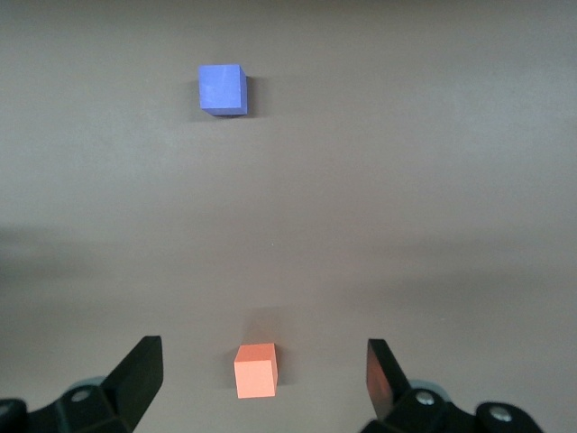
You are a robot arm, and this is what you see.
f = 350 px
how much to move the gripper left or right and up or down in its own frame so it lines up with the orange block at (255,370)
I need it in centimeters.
Left by 4.1 centimeters; down by 22.5 centimeters
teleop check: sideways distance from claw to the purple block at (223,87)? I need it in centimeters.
Left by 8.2 centimeters
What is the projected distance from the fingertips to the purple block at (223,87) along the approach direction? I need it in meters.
About 0.357 meters
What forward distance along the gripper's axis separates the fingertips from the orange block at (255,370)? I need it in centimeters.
About 36.3 centimeters
